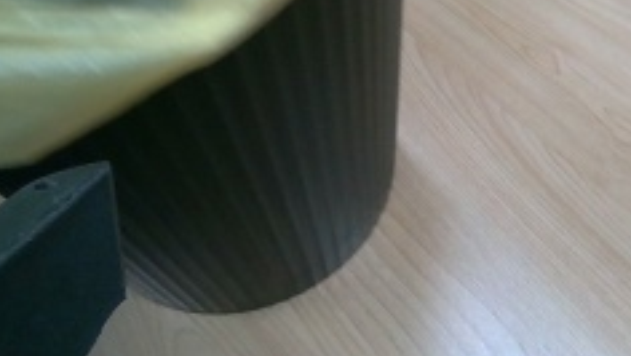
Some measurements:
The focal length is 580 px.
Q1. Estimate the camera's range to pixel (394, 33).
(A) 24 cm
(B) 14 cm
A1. (A)

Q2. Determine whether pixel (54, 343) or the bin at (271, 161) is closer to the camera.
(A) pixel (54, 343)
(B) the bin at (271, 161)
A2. (A)

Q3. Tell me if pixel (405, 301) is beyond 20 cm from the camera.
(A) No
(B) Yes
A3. (B)

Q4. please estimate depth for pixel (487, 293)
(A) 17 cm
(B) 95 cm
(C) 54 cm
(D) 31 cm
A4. (D)

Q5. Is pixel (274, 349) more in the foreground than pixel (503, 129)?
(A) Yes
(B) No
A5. (A)

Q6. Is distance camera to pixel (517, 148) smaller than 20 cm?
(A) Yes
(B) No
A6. (B)

